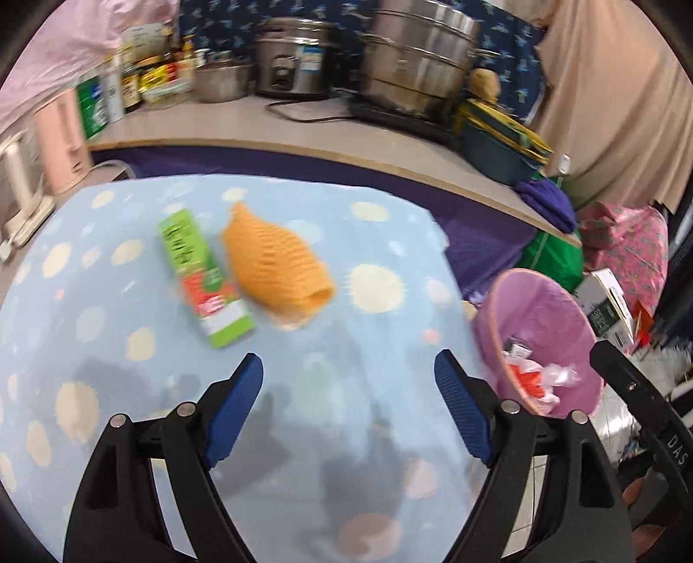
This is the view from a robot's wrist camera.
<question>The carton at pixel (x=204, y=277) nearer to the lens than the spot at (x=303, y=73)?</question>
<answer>yes</answer>
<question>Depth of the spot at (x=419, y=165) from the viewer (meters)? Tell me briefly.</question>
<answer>The spot at (x=419, y=165) is at a depth of 0.453 meters.</answer>
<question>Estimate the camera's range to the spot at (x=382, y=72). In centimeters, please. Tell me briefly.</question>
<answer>In this image, the depth of the spot at (x=382, y=72) is roughly 46.9 centimeters.</answer>
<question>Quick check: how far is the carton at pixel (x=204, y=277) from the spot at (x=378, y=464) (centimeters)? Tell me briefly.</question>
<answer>The Euclidean distance from the carton at pixel (x=204, y=277) to the spot at (x=378, y=464) measures 21.5 centimeters.</answer>
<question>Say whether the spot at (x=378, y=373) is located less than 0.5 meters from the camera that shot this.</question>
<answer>yes</answer>
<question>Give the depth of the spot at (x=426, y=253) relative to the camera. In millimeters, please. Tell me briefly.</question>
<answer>In camera coordinates, the spot at (x=426, y=253) has a depth of 345 millimeters.</answer>
